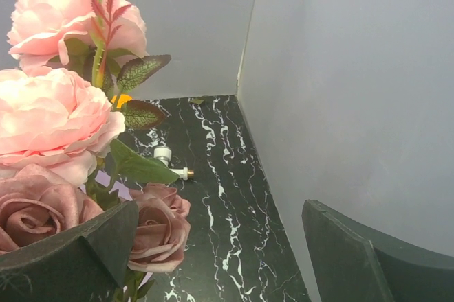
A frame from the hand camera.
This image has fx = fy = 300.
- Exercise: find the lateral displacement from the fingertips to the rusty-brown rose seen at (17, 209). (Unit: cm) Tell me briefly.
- Roughly 7.3 cm left for the rusty-brown rose seen at (17, 209).
